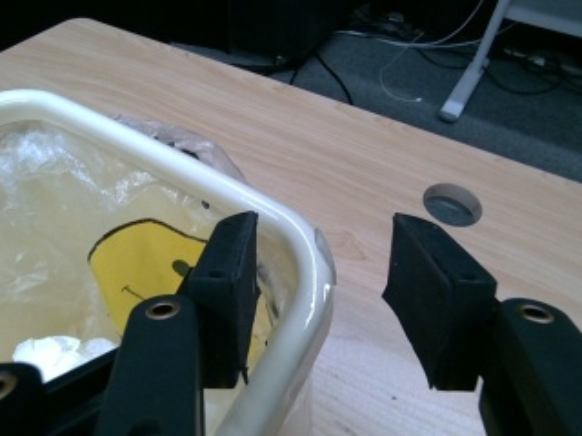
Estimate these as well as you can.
Operator: How far off is the white bucket located at (306, 273) from whoever took this picture (m)? Format: JSON
Robot: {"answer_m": 0.096}
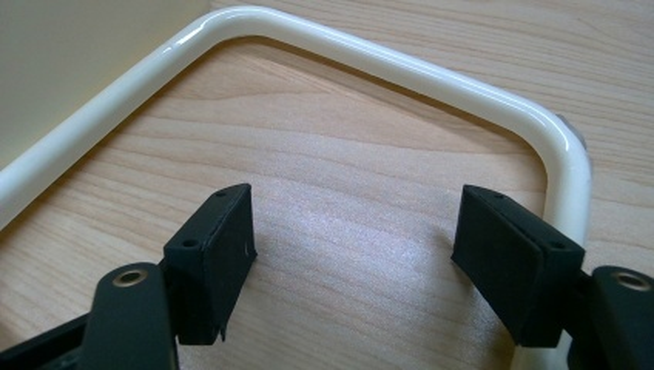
Operator: How far off is the handle located at (370, 59) from whoever took this picture (m)? Format: JSON
Robot: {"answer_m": 0.140}
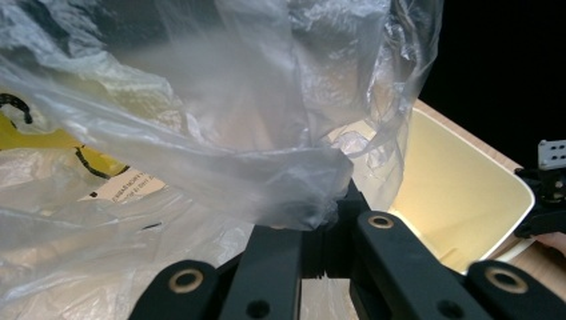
Operator: How far off is the spot at (236, 304) from whoever took this picture (m)? Format: JSON
Robot: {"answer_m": 0.051}
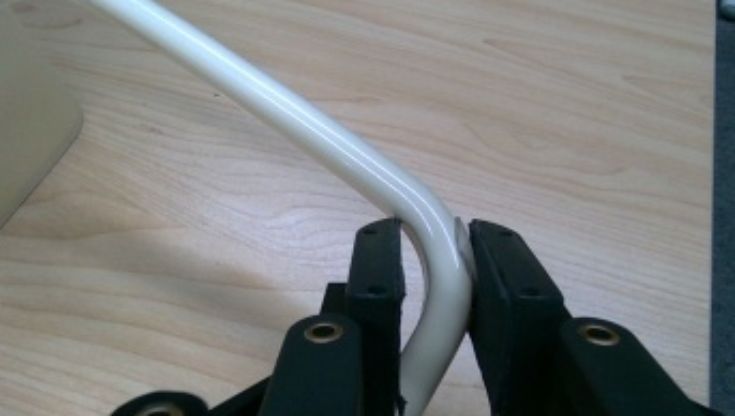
Operator: How far off is the spot at (215, 185) from whoever took this picture (m)? Format: JSON
Robot: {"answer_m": 0.214}
